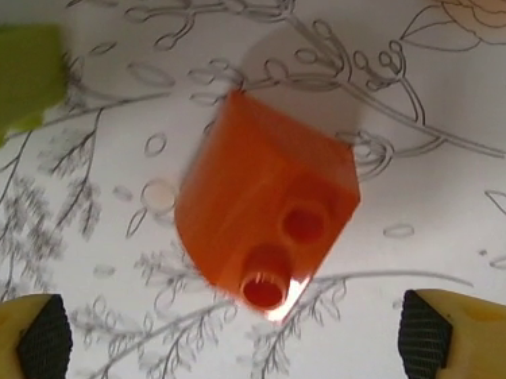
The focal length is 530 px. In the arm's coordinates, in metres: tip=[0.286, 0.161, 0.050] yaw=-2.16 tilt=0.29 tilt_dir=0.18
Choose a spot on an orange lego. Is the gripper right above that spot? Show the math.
Orange lego: at (269, 197)
Spot straight below the gripper: (242, 295)
Error right in the image: about 0.005 m
Error up in the image: about 0.020 m
Image right, in the arm's axes = (cos(yaw), sin(yaw)) = (cos(-2.16), sin(-2.16)) = (-0.556, -0.831)
Image up, in the arm's axes = (-sin(yaw), cos(yaw)) = (0.831, -0.556)
Move = error right * image right + error up * image up = 0.005 * (-0.556, -0.831) + 0.020 * (0.831, -0.556) = (0.014, -0.015) m
New position = tip + move = (0.286, 0.161) + (0.014, -0.015) = (0.300, 0.146) m
Distance to move = sqrt(0.014^2 + (-0.015)^2) = 0.021 m
Lined up (within 0.02 m)? 0.021 >= 0.02, so no
